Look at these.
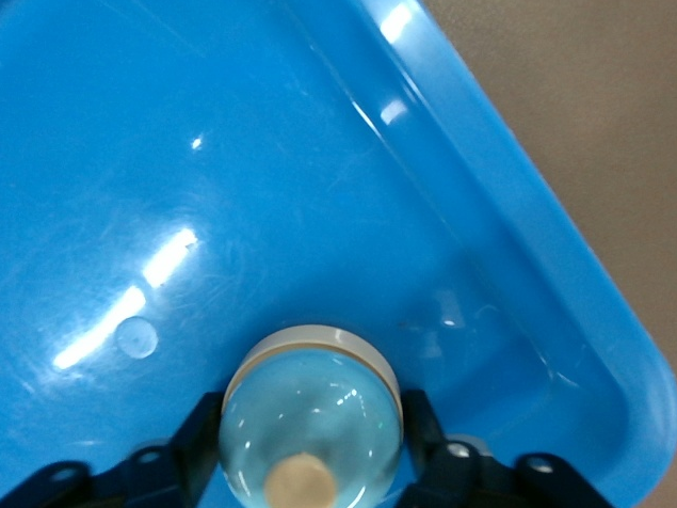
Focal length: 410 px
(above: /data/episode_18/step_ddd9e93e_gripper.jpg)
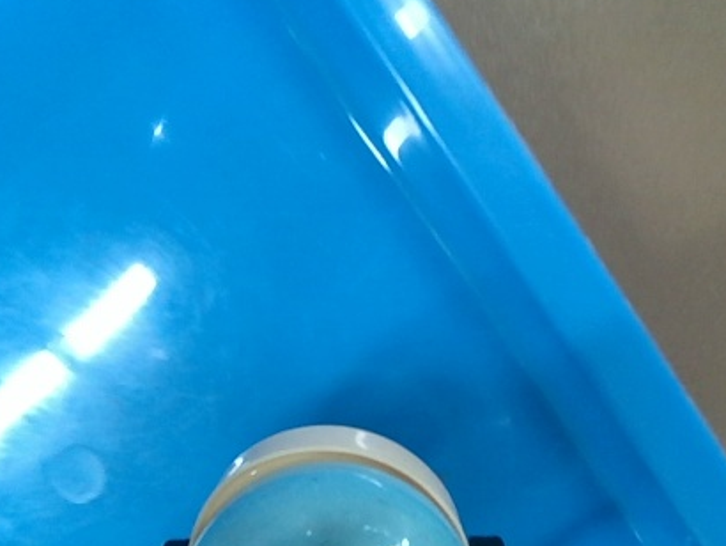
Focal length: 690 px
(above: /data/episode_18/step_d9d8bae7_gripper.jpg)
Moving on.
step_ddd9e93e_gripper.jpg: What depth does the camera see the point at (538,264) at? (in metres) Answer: 0.112
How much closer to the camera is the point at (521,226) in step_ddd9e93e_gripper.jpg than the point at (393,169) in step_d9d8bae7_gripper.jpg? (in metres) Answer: 0.052
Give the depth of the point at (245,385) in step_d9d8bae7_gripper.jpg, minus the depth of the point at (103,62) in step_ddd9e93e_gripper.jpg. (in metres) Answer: 0.038
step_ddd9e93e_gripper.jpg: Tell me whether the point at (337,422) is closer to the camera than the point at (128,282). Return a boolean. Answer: True
